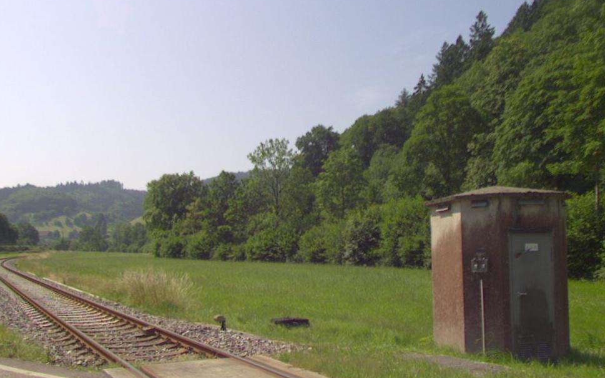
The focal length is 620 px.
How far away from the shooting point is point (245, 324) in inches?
630

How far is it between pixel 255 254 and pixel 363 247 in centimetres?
2238

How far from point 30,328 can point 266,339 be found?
5342 mm

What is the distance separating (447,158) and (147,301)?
36.9 meters

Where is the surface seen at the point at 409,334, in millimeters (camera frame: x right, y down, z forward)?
(2469, 3282, 14422)

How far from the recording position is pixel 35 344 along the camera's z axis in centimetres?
1042

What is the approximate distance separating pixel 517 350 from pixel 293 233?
67.2 meters

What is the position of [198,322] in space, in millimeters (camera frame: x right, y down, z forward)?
(-2557, 3181, 14942)

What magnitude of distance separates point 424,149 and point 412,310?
34.9 meters

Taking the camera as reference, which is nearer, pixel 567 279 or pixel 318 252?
pixel 567 279

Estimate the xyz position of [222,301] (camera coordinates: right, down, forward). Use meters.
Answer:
(-3.22, 4.41, 24.62)

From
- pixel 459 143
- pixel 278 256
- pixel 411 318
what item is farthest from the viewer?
pixel 278 256

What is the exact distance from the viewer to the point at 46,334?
12.4m

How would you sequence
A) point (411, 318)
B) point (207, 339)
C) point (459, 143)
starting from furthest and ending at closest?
point (459, 143) > point (411, 318) > point (207, 339)

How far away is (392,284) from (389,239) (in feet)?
90.2

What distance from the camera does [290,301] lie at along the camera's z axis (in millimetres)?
23440

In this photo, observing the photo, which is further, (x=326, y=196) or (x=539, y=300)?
(x=326, y=196)

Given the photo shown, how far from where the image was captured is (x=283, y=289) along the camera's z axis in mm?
31507

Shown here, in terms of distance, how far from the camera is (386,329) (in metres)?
15.5

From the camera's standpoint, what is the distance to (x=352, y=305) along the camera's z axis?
21.7 m

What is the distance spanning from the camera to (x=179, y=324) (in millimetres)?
14551

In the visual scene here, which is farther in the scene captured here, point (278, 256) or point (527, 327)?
point (278, 256)

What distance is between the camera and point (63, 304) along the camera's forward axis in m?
20.8
